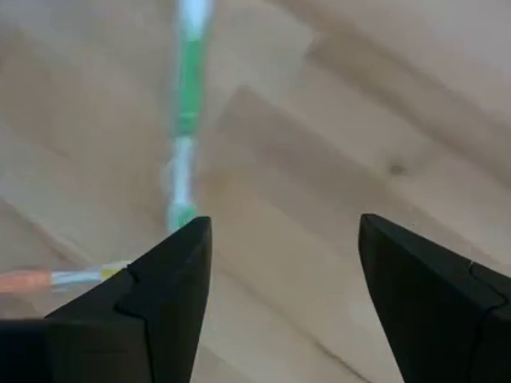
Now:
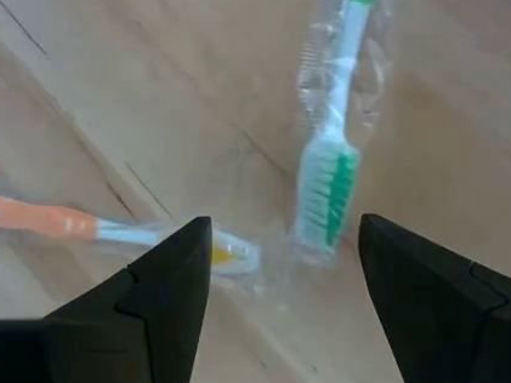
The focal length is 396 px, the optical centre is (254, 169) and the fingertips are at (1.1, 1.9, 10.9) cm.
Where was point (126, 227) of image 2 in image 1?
[72, 272]
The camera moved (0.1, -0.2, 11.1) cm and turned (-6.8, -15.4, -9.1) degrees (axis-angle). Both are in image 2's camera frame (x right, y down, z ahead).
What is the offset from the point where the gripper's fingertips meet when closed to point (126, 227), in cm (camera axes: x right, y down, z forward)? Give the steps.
In image 1: (72, 272)
Lens distortion: small
With the camera's turn undone = (72, 272) rotated by (6.8, 15.4, 9.1) degrees = (182, 198)
Parallax in x = 182 - 126 = 56 px
Pixels from centre = 182 - 254 = -72 px
Depth = (focal length * move right - pixels from centre * move ahead) / parallax = (396 * 0.1 - (-72) * 11.1) / 56 = (39.6 - (-799.2)) / 56 = 838.8 / 56 = 15.0 cm
Right of the camera = (x - centre x) * depth / focal length = (126 - 254) * 15.0 / 396 = -4.8 cm
Down from the camera = (y - centre y) * depth / focal length = (227 - 169) * 15.0 / 396 = 2.2 cm
From the fingertips = (right, down, depth) - fingertips = (-4.8, 2.2, 15.0) - (1.1, 1.9, 10.9) = (-5.9, 0.3, 4.1) cm
Between the fingers? no
